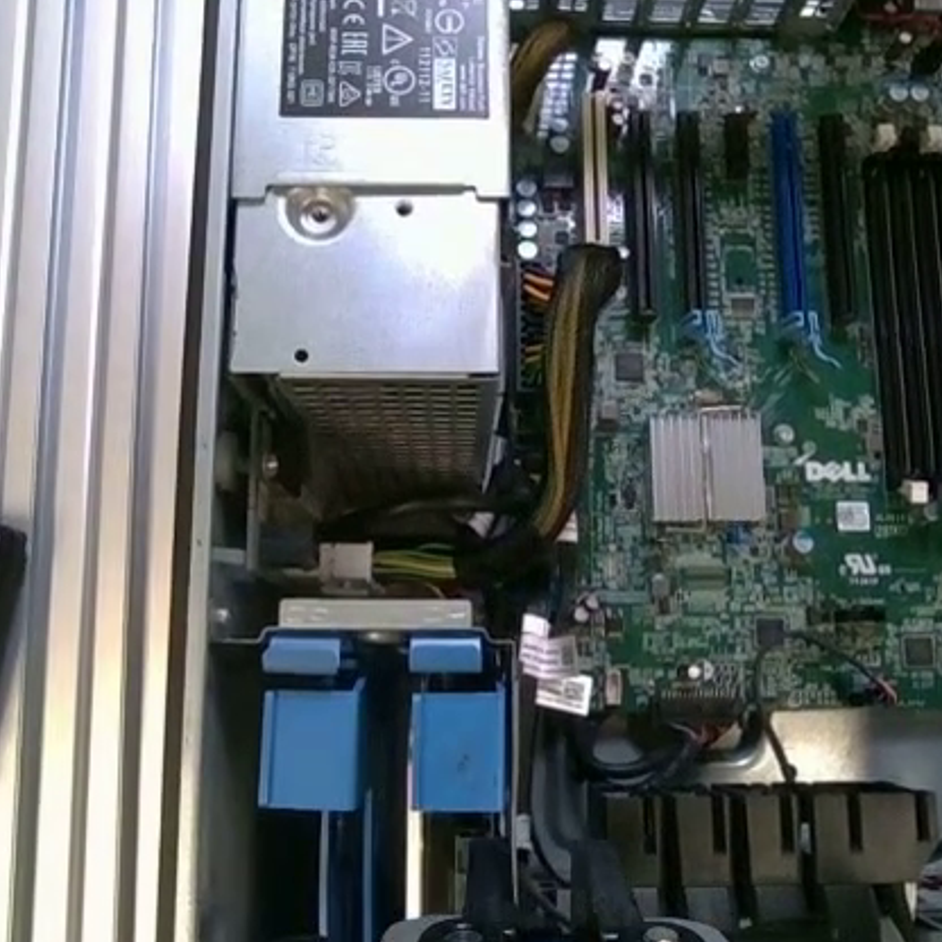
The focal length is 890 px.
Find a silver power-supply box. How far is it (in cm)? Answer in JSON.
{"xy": [372, 100], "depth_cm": 21.3}
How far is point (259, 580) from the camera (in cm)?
22.5
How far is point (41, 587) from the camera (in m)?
0.36
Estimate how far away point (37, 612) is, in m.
0.36
